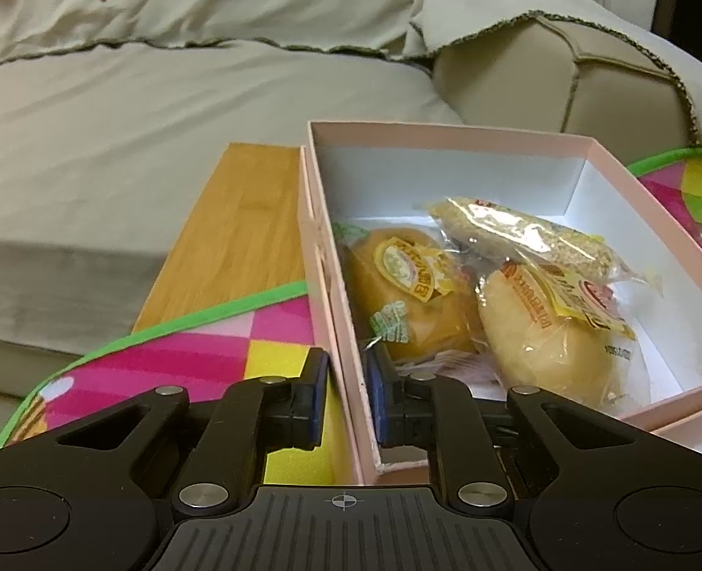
The spot at pixel column 415, row 364 — depth?
19.0 cm.
The pink box at column 677, row 231 — depth?
20.3 cm.
The spot at pixel column 537, row 94 — depth?
39.2 cm.
The spot at pixel column 311, row 43 — depth?
82.2 cm.
